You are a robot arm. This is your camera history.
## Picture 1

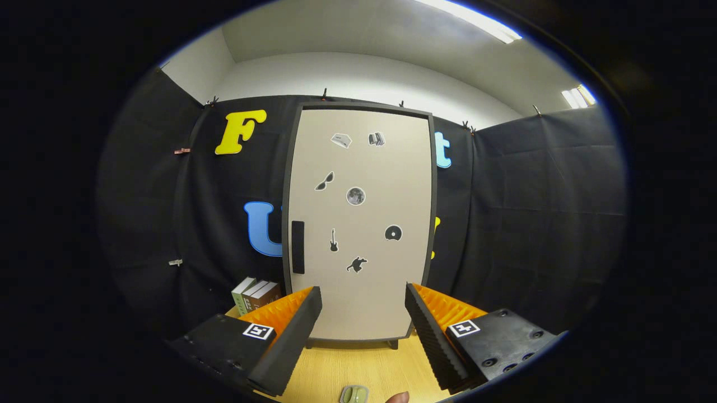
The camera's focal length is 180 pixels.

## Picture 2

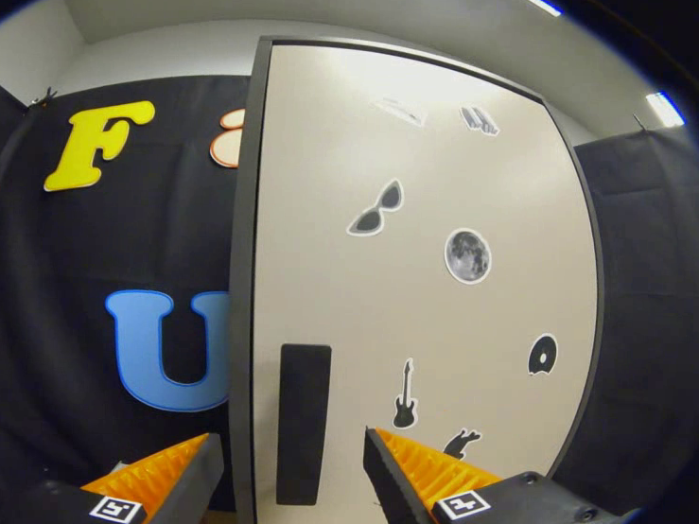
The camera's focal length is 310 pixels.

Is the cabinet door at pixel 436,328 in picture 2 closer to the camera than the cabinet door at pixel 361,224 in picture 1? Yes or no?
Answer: yes
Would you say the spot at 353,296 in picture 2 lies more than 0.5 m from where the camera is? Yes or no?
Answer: no
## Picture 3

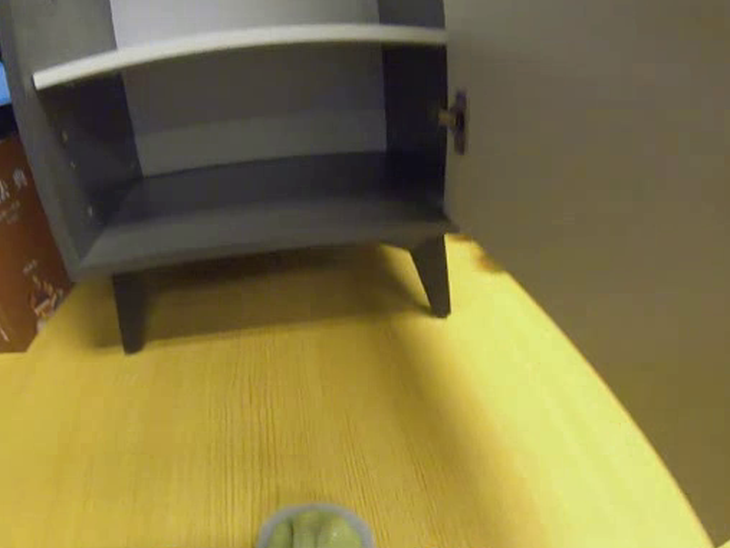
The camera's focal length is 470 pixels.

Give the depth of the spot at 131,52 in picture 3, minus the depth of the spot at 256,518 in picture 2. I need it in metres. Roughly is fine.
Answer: 0.12 m
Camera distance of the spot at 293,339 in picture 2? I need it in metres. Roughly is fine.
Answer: ~0.20 m
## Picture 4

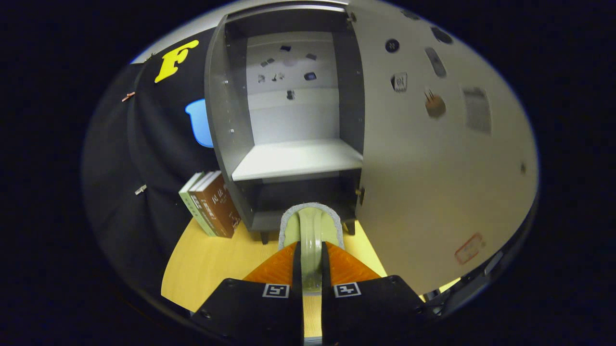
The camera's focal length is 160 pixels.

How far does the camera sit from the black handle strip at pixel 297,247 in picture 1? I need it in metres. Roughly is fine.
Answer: ~0.41 m
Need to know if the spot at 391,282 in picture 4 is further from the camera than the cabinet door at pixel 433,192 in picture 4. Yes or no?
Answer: no
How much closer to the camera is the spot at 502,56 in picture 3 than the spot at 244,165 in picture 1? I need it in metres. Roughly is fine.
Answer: 0.54 m
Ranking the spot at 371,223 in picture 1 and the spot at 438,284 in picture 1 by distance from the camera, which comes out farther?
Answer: the spot at 438,284 in picture 1
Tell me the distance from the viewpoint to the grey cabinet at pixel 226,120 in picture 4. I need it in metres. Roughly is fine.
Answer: ~0.31 m
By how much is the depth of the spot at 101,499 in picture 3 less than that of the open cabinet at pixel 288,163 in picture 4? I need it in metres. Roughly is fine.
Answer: 0.13 m
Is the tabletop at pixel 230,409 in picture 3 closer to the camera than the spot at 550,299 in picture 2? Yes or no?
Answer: no
